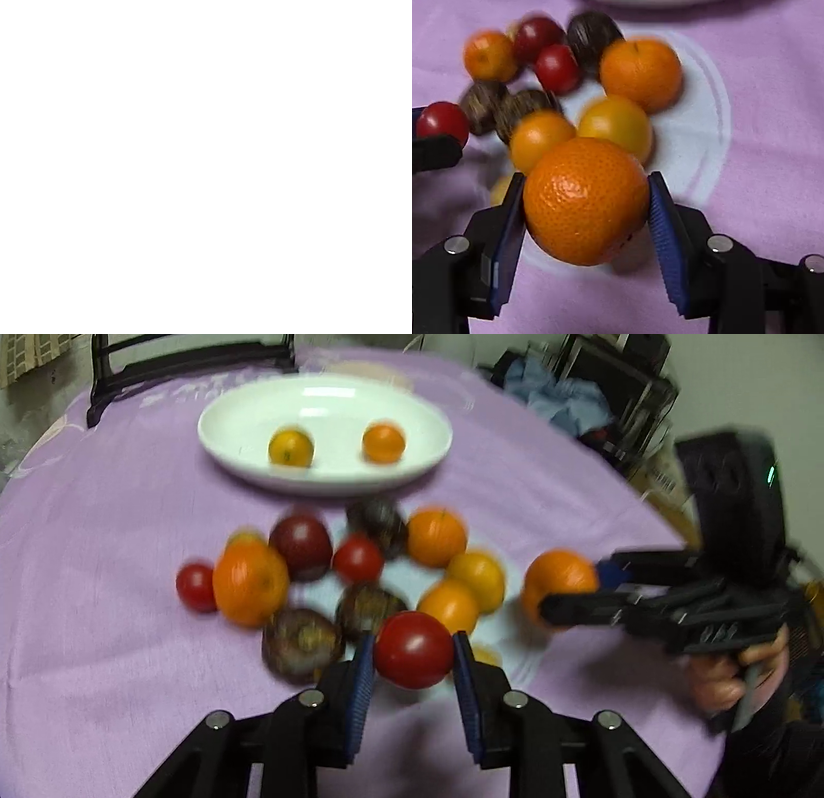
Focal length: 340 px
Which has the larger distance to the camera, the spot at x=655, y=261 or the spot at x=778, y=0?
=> the spot at x=778, y=0
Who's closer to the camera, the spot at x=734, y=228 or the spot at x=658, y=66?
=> the spot at x=734, y=228
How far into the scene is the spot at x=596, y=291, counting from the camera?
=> about 14.5 cm
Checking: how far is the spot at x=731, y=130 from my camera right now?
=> about 16.0 cm
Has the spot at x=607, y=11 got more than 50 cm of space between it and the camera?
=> no
